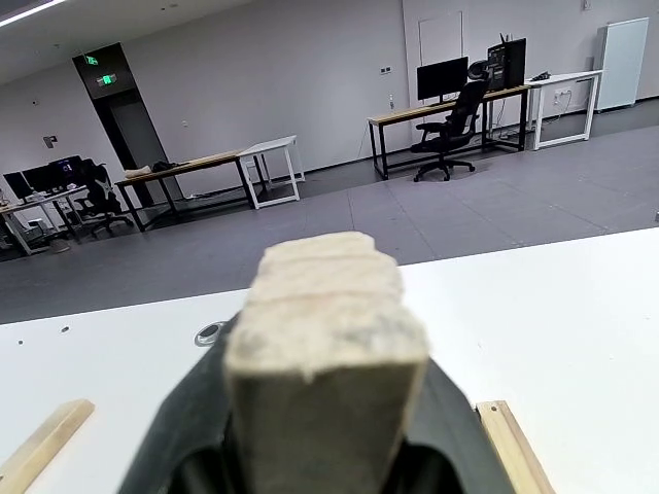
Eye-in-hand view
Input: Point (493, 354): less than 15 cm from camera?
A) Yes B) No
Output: B) No
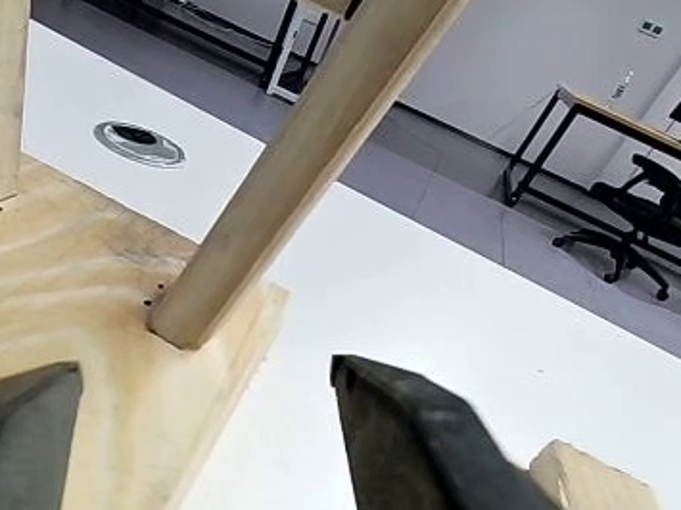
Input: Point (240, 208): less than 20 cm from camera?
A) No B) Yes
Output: B) Yes
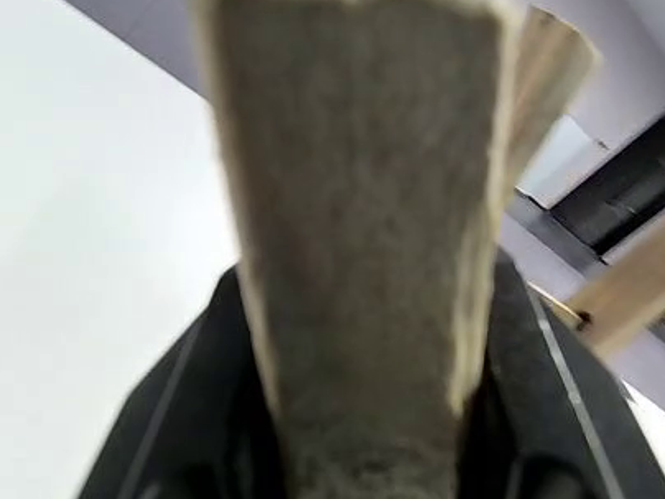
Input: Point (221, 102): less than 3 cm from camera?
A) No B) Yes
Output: A) No
